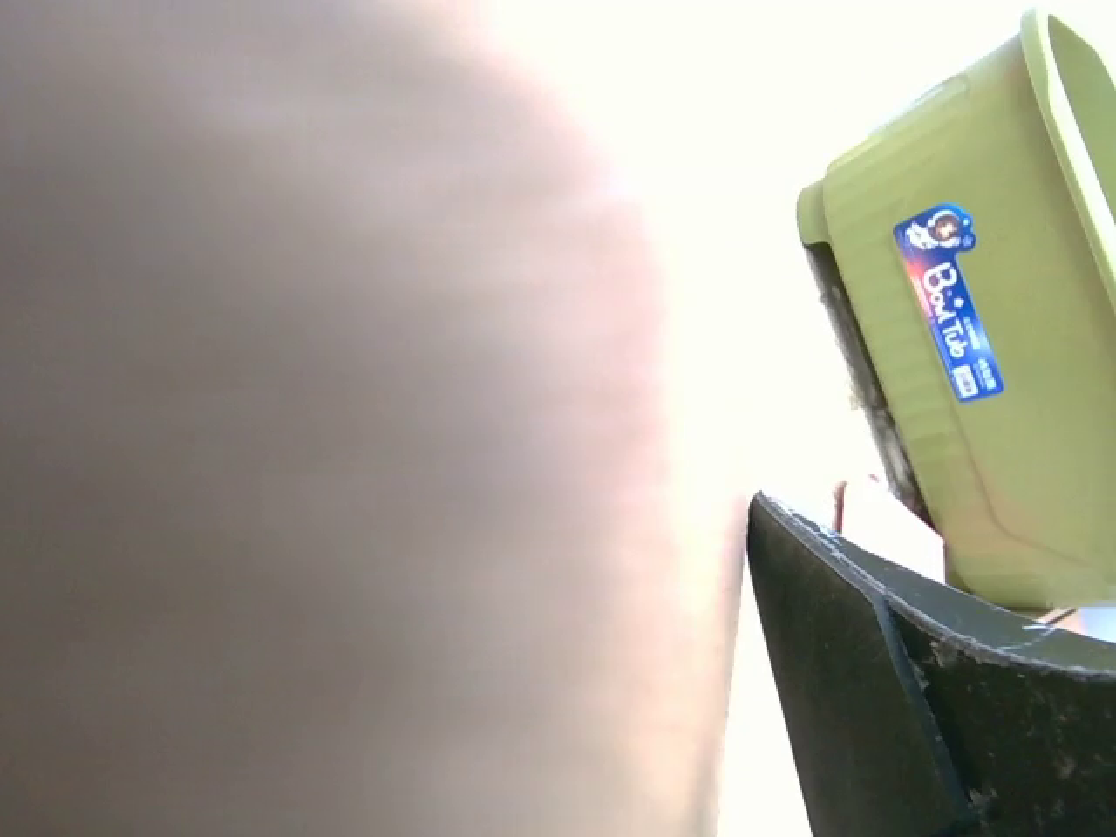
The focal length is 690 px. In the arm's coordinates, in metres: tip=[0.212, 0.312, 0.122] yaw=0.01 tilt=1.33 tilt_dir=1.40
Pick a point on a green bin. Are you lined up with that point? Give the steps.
Green bin: pixel (959, 234)
Where the gripper would land if it went straight down: (367, 582)
Gap right in the picture ≈ 0.294 m
Gap up in the picture ≈ 0.222 m
Picture right, in the arm's axes = (cos(yaw), sin(yaw)) = (cos(0.01), sin(0.01)) = (1.000, 0.010)
Picture up, in the arm's axes = (-sin(yaw), cos(yaw)) = (-0.010, 1.000)
Move = gap right · picture right + gap up · picture up = 0.294 · (1.000, 0.010) + 0.222 · (-0.010, 1.000) = (0.292, 0.225) m
New position = tip + move = (0.212, 0.312) + (0.292, 0.225) = (0.504, 0.537) m
Distance to move = √(0.292² + 0.225²) = 0.369 m
Lined up (within 0.02 m)? 0.369 ≥ 0.02, so no
